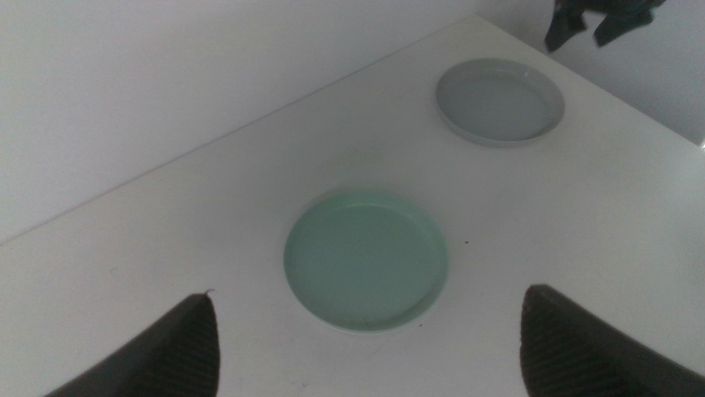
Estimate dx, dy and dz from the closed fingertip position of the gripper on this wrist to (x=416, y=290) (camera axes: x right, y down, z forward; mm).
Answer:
(69, 72, 441)

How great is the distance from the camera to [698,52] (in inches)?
29.19

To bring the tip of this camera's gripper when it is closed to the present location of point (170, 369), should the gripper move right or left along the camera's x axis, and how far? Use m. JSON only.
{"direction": "left", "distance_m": 0.037}

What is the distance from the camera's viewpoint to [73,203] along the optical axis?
2.077 feet

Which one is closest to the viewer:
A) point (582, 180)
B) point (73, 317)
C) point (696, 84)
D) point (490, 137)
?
point (73, 317)

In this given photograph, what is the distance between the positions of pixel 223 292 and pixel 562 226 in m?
0.410

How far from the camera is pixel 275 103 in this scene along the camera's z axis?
0.742m

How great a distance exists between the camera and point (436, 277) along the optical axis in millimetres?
569

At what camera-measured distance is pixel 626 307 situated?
1.780 ft

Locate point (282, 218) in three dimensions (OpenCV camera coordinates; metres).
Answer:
(-0.089, 0.026, 0.635)

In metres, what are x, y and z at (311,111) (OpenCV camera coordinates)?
(-0.062, -0.133, 0.761)

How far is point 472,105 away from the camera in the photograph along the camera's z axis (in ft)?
2.444

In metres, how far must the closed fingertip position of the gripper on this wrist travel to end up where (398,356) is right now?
0.418

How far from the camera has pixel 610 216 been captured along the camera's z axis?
0.616m

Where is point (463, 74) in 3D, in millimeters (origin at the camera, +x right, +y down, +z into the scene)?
(174, -194, 781)

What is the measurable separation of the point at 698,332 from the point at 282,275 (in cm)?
45.1

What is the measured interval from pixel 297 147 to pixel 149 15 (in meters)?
0.255

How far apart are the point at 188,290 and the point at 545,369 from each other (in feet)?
1.705

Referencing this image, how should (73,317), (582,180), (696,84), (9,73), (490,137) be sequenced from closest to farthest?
(9,73) < (73,317) < (582,180) < (490,137) < (696,84)

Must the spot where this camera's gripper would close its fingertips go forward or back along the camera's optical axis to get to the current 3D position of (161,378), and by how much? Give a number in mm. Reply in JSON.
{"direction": "back", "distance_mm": 30}

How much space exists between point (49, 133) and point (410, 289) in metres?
0.437

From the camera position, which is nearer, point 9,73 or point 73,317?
point 9,73

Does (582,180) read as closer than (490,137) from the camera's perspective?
Yes

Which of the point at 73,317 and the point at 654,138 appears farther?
the point at 654,138

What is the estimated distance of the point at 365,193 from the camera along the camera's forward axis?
2.099ft

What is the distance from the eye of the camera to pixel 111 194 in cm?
65.8

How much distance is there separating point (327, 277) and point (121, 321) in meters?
0.228
